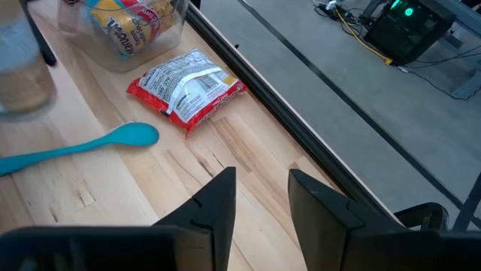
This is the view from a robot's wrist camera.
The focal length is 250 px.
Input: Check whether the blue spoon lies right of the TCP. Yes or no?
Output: No.
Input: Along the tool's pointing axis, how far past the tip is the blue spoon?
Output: About 19.8 centimeters.
